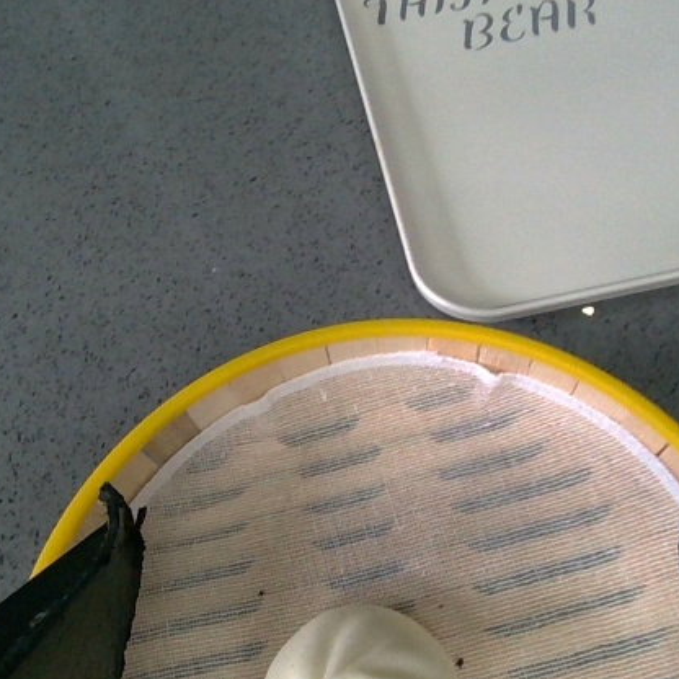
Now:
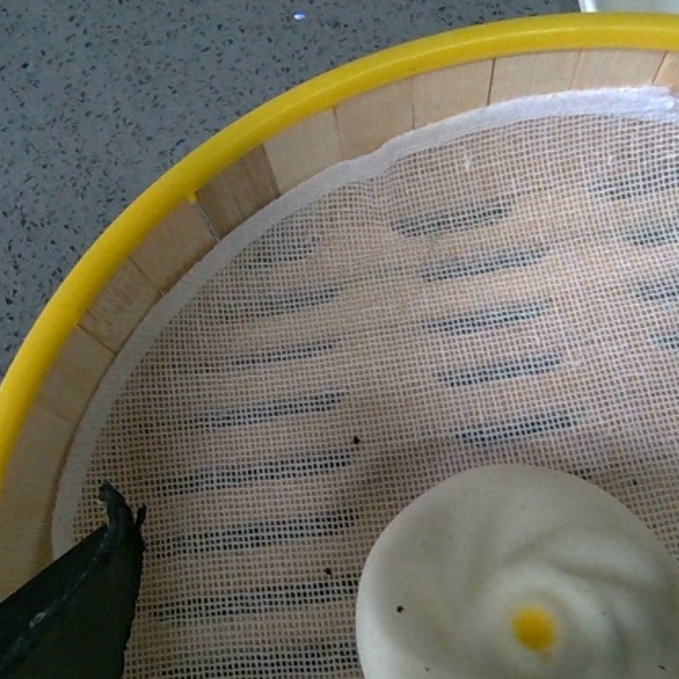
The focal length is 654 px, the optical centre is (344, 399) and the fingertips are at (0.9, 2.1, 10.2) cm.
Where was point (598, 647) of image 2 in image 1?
out of view
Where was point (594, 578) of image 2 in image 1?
[388, 677]
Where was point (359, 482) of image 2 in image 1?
[264, 622]
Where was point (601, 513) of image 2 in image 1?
[399, 634]
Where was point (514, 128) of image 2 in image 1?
[350, 374]
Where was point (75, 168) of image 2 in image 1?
[56, 394]
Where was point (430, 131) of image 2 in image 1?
[295, 382]
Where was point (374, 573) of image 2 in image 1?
out of view
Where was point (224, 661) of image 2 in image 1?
out of view
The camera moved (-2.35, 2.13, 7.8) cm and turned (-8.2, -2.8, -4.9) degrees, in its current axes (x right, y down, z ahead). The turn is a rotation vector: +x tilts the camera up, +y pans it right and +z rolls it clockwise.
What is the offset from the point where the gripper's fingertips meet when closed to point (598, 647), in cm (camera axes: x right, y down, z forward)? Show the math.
In image 1: out of view, so can't triangulate
Depth by eye ≈ 9.4 cm
Right of the camera = (x - centre x) · depth / focal length = (598 - 344) · 9.4 / 654 = 3.7 cm
Down from the camera = (y - centre y) · depth / focal length = (647 - 399) · 9.4 / 654 = 3.6 cm
Offset = (right, down, depth) - fingertips = (3.7, 3.6, 9.4) - (0.9, 2.1, 10.2) = (2.8, 1.5, -0.8) cm
Would the fingertips close on that exact spot? maybe
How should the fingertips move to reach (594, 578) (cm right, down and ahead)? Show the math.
In image 1: (388, 677)
Lens distortion: small
With the camera's turn undone = (388, 677) rotated by (8.2, 2.8, 4.9) degrees = (398, 577)
Shift in x = 398 - 594 = -196 px
Pixels from centre = 398 - 344 = 54 px
Depth = (focal length · move right - pixels from centre · move ahead) / shift = (654 · (-2.35) - 54 · 7.8) / (-196) = (-1536.9 - 421.2) / (-196) = -1958.1 / (-196) = 10.0 cm
Right of the camera = (x - centre x) · depth / focal length = (594 - 344) · 10.0 / 654 = 3.8 cm
Down from the camera = (y - centre y) · depth / focal length = (578 - 399) · 10.0 / 654 = 2.7 cm
Offset = (right, down, depth) - fingertips = (3.8, 2.7, 10.0) - (0.9, 2.1, 10.2) = (2.9, 0.6, -0.2) cm
Would the fingertips close on that exact spot? maybe
